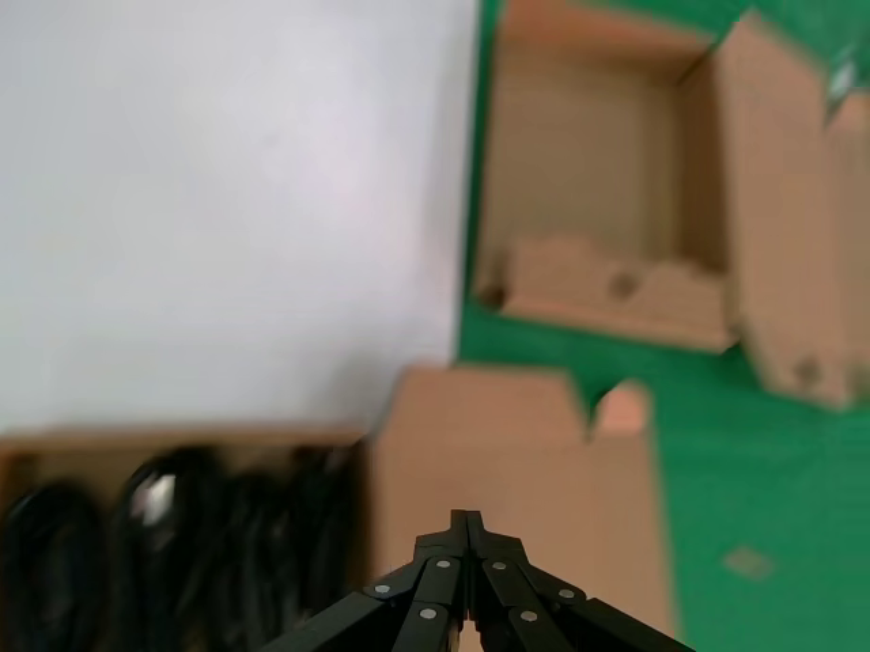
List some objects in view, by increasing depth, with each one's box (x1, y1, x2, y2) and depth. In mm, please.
black cable bundle: [207, 473, 299, 652], 255 mm
black cable bundle: [0, 484, 106, 652], 256 mm
black cable bundle: [111, 448, 226, 652], 268 mm
black cable bundle: [290, 446, 360, 615], 289 mm
brown cardboard box: [0, 424, 371, 585], 295 mm
white board: [0, 0, 477, 429], 345 mm
brown cardboard box: [371, 365, 678, 636], 345 mm
brown cardboard box: [474, 0, 870, 406], 447 mm

